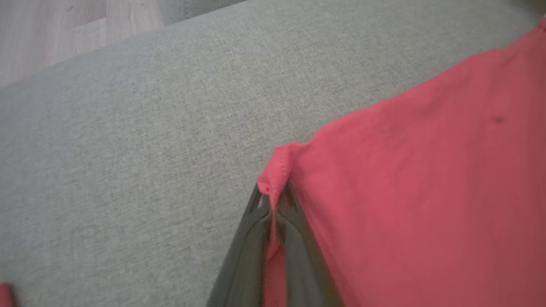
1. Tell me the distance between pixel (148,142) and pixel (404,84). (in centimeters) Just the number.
15.5
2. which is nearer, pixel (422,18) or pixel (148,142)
pixel (148,142)
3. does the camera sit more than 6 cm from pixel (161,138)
yes
